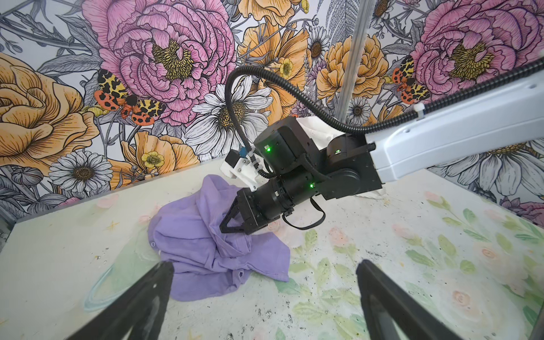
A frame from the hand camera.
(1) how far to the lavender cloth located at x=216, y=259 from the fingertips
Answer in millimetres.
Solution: 316
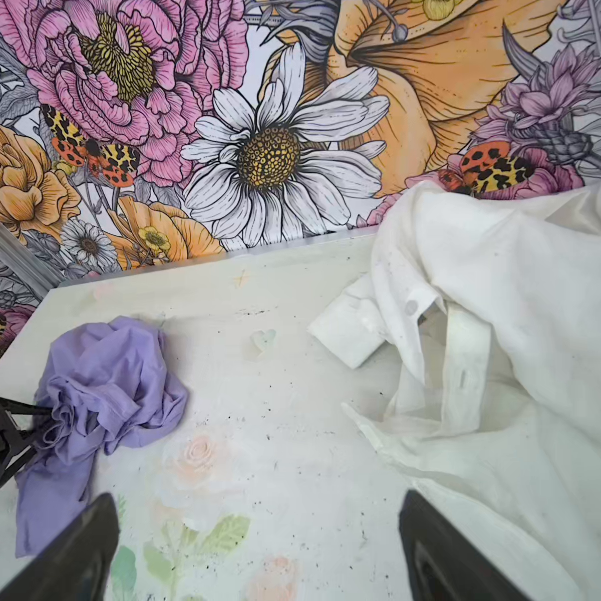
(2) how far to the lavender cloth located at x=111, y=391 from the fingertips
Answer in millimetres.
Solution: 364
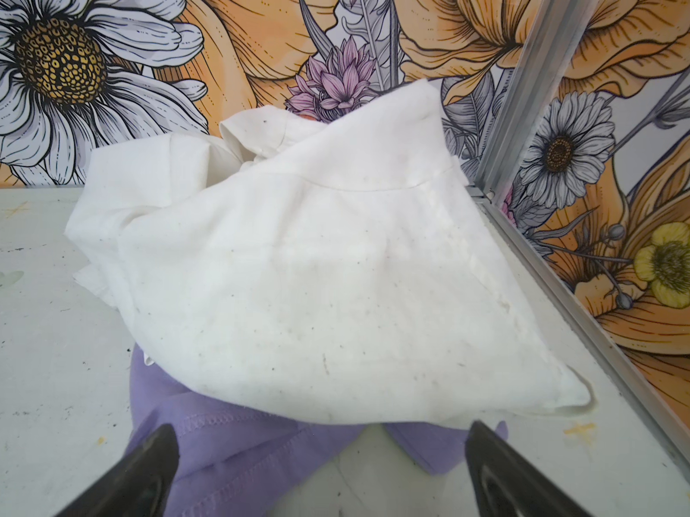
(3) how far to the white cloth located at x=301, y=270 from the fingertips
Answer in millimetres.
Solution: 77
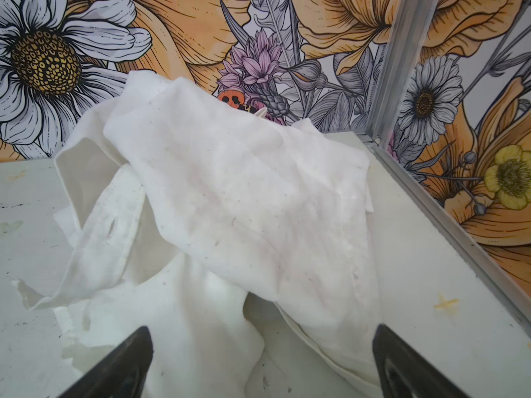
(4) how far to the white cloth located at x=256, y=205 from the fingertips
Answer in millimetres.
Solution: 84
